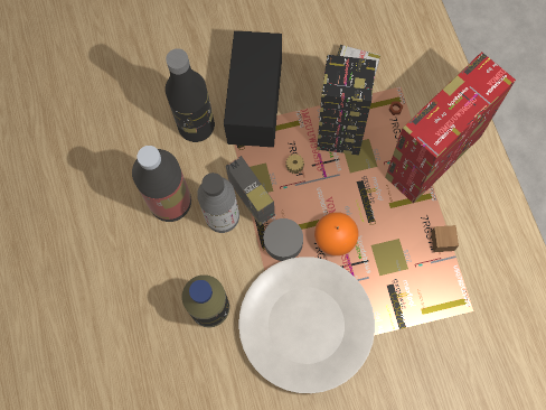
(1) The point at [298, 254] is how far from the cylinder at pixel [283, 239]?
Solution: Roughly 4.0cm
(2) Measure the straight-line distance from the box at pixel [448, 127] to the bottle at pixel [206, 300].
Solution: Roughly 39.4cm
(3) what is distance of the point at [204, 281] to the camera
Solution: Roughly 107.9cm
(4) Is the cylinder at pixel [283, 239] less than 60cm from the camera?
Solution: No
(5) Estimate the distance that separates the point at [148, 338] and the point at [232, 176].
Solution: Roughly 27.1cm
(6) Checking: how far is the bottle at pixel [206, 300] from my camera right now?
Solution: Roughly 107.6cm
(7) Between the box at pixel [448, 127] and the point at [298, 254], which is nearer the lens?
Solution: The box at pixel [448, 127]
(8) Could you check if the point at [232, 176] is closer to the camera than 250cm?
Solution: Yes
